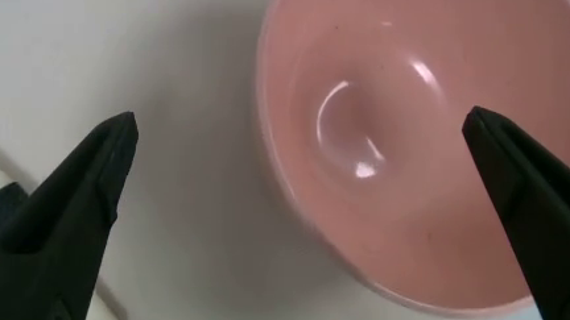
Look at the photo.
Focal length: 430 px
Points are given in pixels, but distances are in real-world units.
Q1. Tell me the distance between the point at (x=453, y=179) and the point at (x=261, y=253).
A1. The actual distance between the point at (x=453, y=179) and the point at (x=261, y=253) is close to 10.1 cm.

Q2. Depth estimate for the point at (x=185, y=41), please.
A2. The distance between the lens and the point at (x=185, y=41) is 20.1 cm.

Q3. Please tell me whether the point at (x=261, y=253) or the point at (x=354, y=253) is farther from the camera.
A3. Of the two, the point at (x=261, y=253) and the point at (x=354, y=253), the farther is the point at (x=261, y=253).

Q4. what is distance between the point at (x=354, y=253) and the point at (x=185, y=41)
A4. The distance of the point at (x=354, y=253) from the point at (x=185, y=41) is about 12.1 cm.

